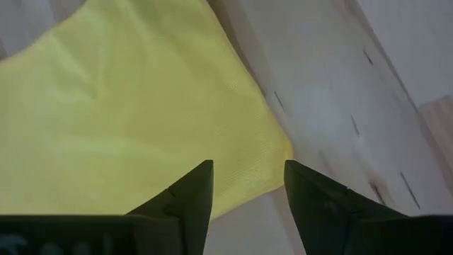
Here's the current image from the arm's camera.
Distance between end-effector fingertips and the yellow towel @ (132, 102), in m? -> Roughly 0.183 m
